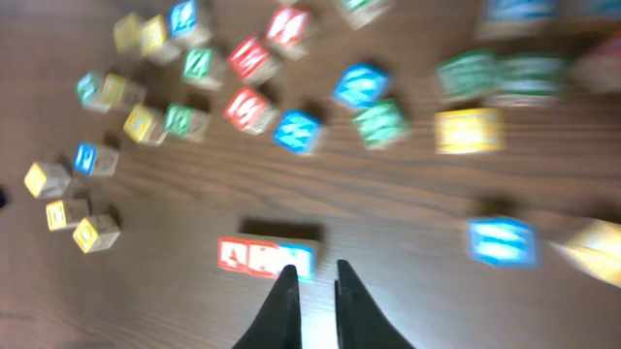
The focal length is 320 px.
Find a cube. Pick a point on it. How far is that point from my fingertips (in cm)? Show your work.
Where the fingertips would meet: pixel (306, 288), depth ~ 9.5 cm
Cube: pixel (98, 231), depth ~ 35.1 cm
Ahead = object depth - fingertip depth = 35.1 - 9.5 = 25.6 cm
Right of the fingertips ~ -23.5 cm
Down from the fingertips ~ 3.0 cm
Straight-line distance = sqrt(ahead**2 + right**2 + down**2) = sqrt(25.6**2 + (-23.5)**2 + 3.0**2) = 34.9 cm
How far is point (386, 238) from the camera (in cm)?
27.8
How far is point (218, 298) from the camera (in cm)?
32.9
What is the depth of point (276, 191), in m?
0.313
